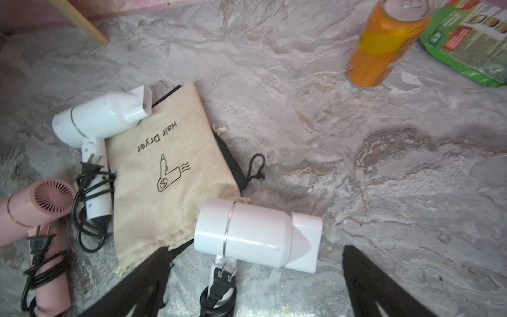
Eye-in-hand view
**To slide the beige pouch to the nearest side edge of the photo, which way should it move, left or right?**
left

**From the camera's point of view, which way should the gripper move to get away from the beige pouch, right or left?**
right

